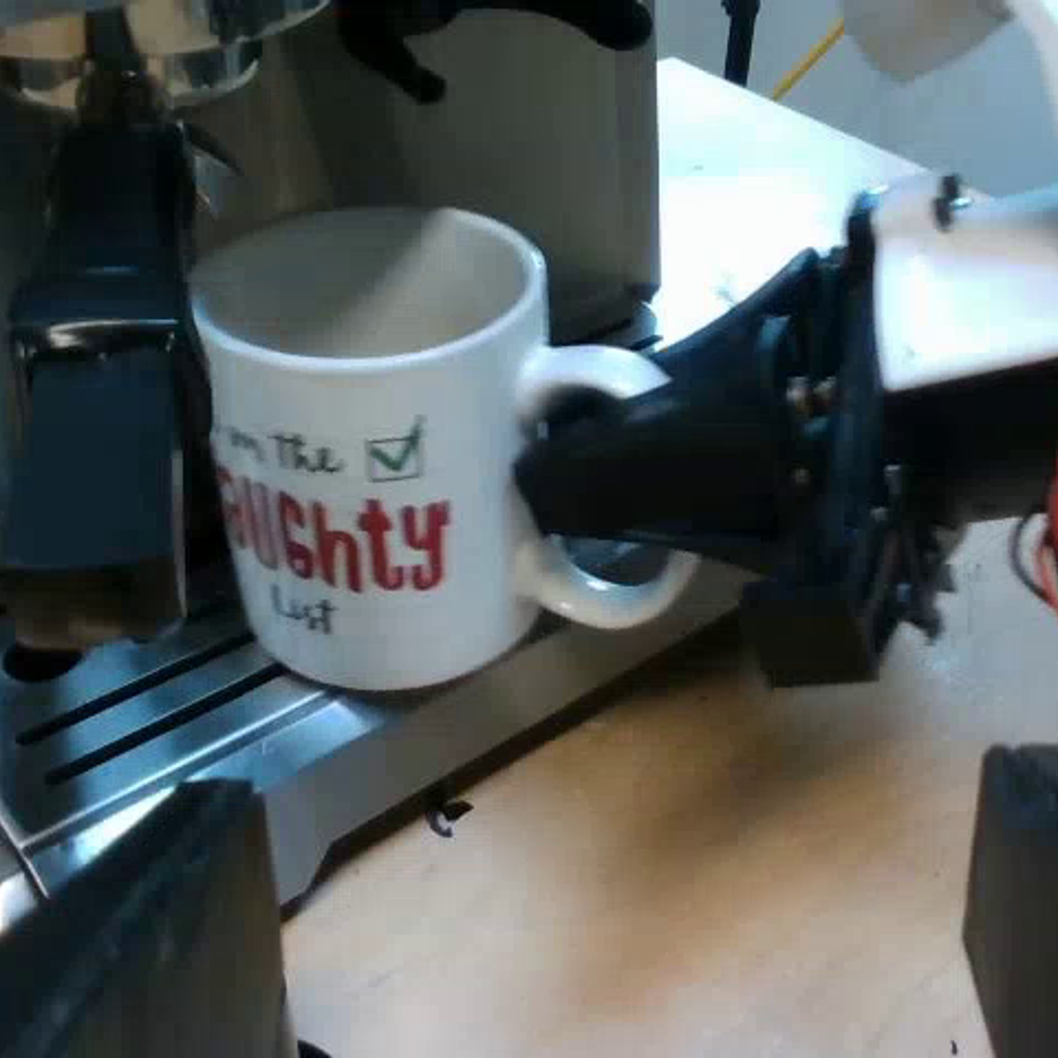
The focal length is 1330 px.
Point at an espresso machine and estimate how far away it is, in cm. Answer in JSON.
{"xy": [25, 164], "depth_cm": 31.7}
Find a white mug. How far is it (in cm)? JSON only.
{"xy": [389, 369], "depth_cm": 27.0}
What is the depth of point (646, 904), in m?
0.359
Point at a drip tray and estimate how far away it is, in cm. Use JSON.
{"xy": [69, 743], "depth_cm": 31.5}
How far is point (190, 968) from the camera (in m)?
0.097
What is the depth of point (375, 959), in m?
0.341
